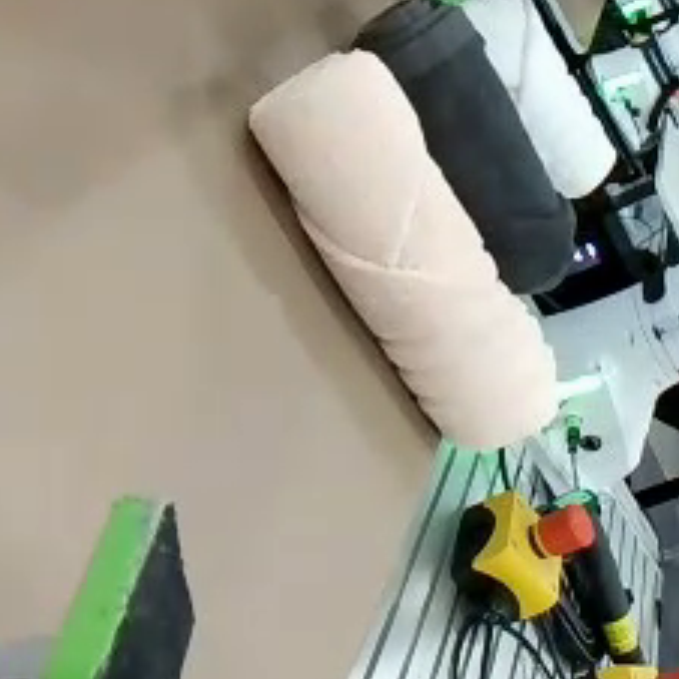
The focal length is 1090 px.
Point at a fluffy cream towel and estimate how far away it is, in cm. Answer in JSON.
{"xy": [383, 214], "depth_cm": 51.8}
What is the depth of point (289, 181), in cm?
52.5
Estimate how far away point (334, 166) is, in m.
0.512
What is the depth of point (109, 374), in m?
0.367
